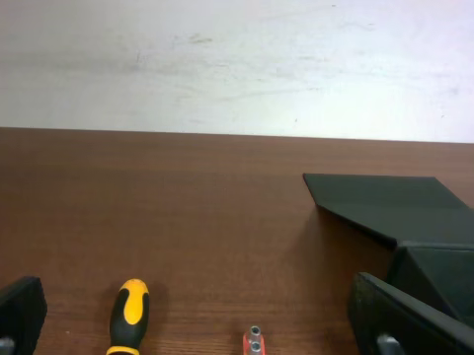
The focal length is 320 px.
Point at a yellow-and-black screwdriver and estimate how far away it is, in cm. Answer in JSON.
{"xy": [130, 311], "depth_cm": 24.8}
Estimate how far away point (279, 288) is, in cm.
30.9
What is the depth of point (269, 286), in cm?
31.1
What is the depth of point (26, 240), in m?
0.361
